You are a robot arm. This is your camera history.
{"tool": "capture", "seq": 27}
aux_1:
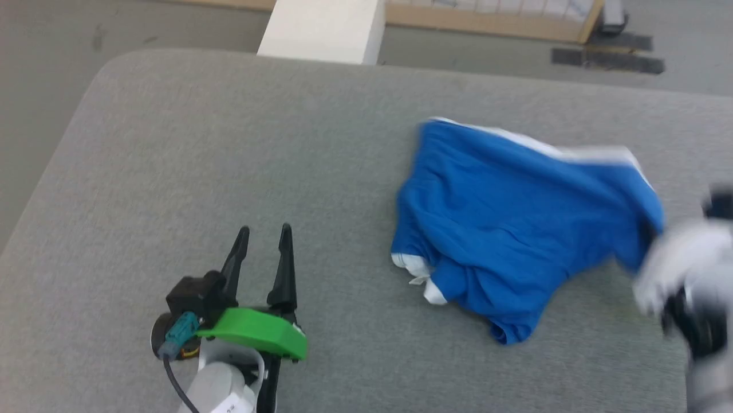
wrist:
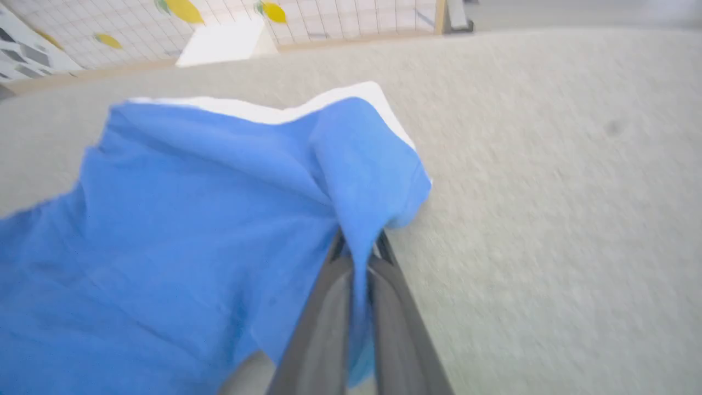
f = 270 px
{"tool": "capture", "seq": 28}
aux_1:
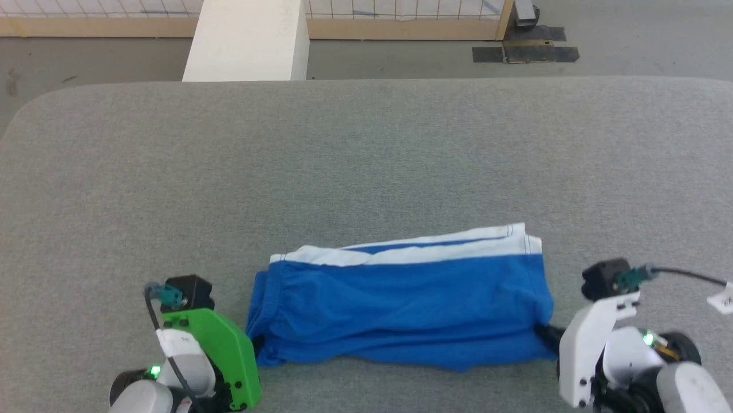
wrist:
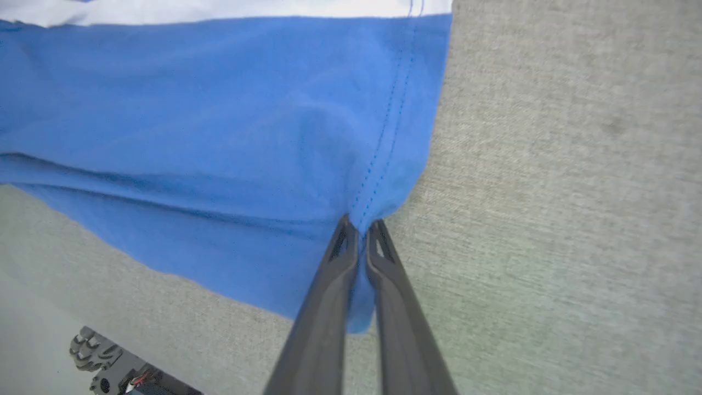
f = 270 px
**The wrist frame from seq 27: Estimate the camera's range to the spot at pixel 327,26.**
715 millimetres

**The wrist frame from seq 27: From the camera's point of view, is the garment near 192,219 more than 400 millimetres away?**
No

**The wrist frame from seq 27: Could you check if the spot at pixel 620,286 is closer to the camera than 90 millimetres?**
No

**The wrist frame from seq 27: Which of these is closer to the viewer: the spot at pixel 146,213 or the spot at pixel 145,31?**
The spot at pixel 146,213

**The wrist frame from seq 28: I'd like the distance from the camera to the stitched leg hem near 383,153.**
104 millimetres

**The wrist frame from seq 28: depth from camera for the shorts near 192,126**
134 millimetres

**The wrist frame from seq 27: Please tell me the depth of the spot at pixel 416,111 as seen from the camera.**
207 millimetres

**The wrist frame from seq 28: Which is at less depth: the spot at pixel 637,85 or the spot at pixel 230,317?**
The spot at pixel 637,85

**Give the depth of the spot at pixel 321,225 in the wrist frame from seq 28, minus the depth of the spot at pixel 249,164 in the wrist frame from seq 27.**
-48 millimetres

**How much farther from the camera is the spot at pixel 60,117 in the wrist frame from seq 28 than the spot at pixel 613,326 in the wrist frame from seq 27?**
29 millimetres

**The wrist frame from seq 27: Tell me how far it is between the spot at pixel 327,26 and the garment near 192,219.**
714 millimetres

